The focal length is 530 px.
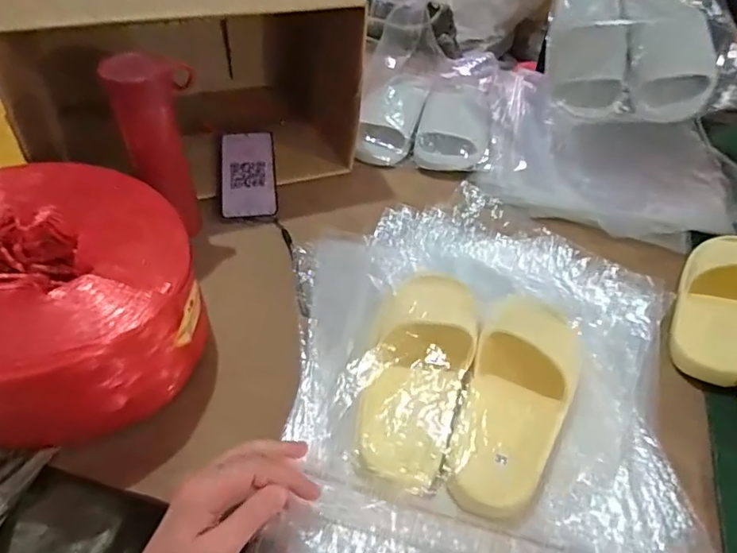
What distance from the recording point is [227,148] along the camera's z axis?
781mm

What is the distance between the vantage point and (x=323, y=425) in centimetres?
47.7

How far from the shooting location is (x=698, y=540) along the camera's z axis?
1.441ft

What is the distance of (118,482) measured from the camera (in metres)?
0.472

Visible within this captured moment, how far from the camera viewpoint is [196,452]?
1.670 ft

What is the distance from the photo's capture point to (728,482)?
0.600m

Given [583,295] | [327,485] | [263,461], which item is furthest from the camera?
[583,295]

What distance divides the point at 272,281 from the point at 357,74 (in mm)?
305

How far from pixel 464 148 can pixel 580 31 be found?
0.239 meters

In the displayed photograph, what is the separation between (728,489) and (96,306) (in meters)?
0.694

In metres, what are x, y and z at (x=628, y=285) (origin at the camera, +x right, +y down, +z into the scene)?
(0.321, 0.011, 0.652)

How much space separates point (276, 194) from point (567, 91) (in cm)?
46.5

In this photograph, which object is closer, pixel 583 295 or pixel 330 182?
pixel 583 295

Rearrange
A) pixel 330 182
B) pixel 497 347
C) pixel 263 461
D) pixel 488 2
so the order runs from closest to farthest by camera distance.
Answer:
1. pixel 263 461
2. pixel 497 347
3. pixel 330 182
4. pixel 488 2

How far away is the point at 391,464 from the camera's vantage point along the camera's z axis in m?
0.431

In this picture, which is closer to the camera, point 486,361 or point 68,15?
point 486,361

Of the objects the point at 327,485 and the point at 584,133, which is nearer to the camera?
the point at 327,485

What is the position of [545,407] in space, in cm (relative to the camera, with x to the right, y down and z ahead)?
(16.5, 12.2, 49.2)

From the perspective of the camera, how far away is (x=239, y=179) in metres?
0.753

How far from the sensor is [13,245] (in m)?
0.513

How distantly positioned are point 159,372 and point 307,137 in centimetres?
45.0

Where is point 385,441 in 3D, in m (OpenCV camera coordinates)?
(0.014, 0.137, 0.440)

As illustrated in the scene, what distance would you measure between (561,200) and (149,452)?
61.9 cm
